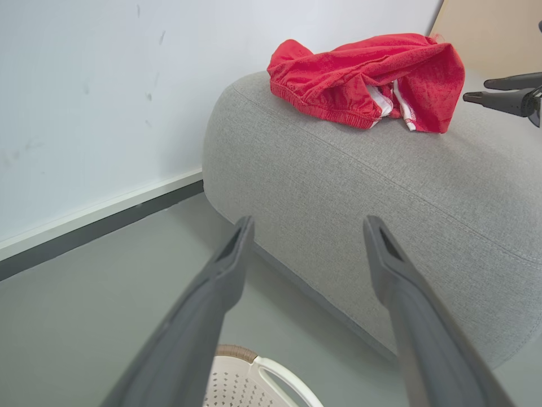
Along the camera's viewing axis, the cloth located at <390, 75> is 347mm out.
The real-world length of the cloth located at <390, 75> comes to approximately 248mm.
